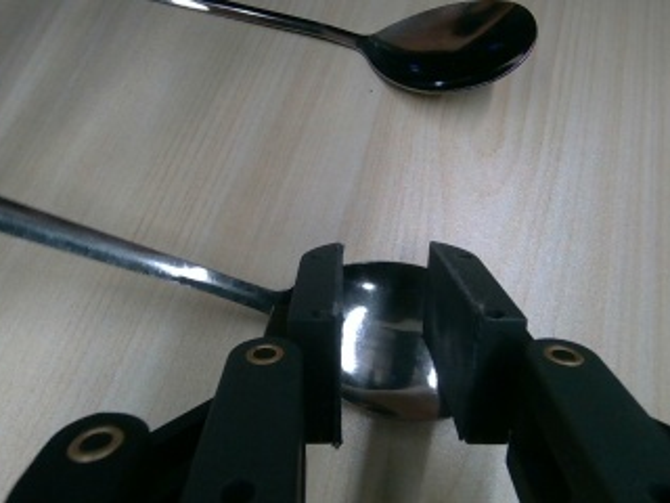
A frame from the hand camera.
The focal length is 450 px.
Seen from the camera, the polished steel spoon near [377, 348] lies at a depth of 9.3 cm.
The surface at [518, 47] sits 12.3 cm from the camera.
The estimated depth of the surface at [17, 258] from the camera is 11.8 cm.
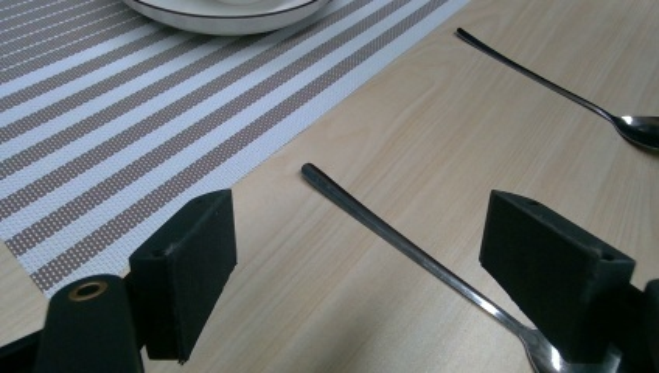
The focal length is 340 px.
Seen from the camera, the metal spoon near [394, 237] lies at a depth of 17.0 cm.
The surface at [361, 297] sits 15.4 cm from the camera.
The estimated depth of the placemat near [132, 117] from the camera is 19.8 cm.
